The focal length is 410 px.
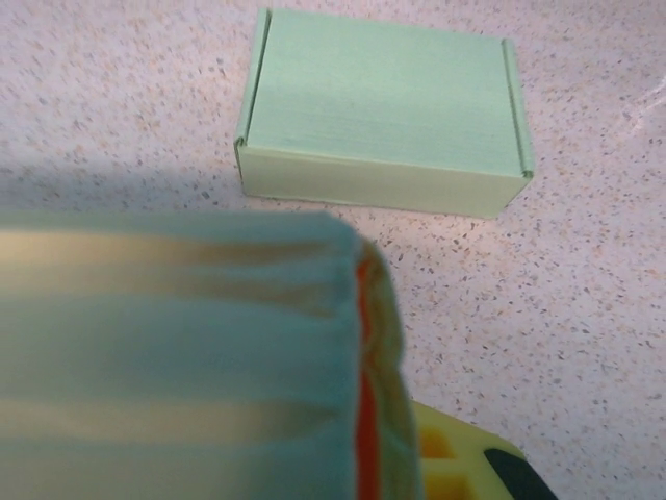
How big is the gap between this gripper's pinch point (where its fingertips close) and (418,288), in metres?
0.134

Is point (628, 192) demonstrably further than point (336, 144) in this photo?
Yes

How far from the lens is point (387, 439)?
0.234 feet

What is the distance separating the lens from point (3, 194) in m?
0.218

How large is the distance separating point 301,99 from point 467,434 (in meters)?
0.186

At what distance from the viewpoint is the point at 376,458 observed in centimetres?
6.4

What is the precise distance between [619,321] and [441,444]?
0.685ft

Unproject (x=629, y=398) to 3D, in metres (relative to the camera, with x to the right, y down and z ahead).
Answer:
(0.149, 0.073, 0.204)

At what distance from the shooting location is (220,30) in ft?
0.933

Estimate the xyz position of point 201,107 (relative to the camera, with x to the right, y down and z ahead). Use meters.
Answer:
(-0.084, -0.092, 0.254)

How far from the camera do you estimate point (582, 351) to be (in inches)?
8.35

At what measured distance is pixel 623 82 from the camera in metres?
0.303

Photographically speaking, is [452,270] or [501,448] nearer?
[501,448]

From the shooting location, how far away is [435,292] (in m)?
0.218

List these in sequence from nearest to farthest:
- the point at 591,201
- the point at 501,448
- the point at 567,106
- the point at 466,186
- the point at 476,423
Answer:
1. the point at 501,448
2. the point at 476,423
3. the point at 466,186
4. the point at 591,201
5. the point at 567,106

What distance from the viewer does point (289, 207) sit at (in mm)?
231

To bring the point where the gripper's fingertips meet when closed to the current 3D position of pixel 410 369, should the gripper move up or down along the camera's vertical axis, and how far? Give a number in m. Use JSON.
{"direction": "down", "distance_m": 0.022}

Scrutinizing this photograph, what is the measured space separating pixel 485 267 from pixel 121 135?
0.738 feet

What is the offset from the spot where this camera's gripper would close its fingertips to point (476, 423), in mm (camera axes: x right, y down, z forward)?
(66, 46, 99)

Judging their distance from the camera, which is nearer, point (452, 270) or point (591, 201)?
point (452, 270)

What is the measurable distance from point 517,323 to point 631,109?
0.651 feet

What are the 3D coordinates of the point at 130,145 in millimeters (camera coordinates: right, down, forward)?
(-120, -64, 238)

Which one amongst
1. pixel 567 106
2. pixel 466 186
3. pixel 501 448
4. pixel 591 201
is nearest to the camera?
pixel 501 448

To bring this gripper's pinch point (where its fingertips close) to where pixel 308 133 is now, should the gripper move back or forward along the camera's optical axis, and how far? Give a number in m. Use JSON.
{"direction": "forward", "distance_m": 0.109}

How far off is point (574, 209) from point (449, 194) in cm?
9.2

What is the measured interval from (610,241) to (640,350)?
6.5 cm

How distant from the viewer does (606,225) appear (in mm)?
247
